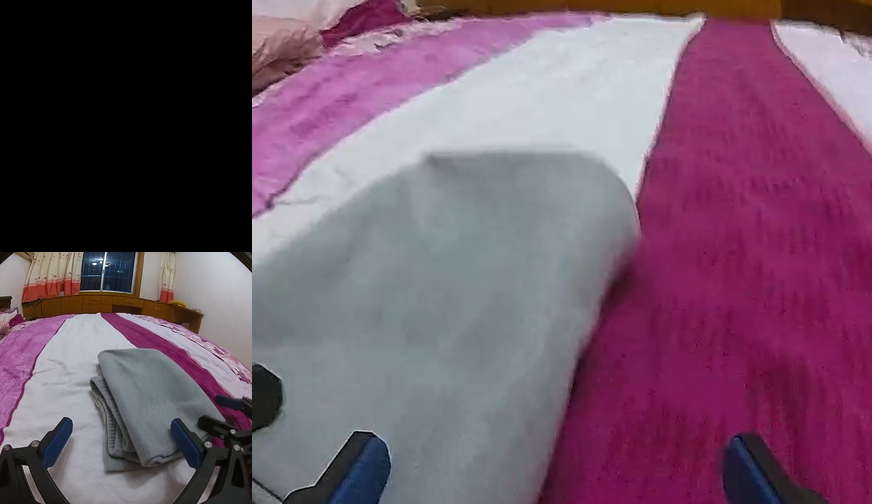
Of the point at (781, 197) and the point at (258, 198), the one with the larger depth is the point at (258, 198).
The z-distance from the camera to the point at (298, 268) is 17.8 centimetres.
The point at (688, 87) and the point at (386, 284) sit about 44.7 centimetres from each other.
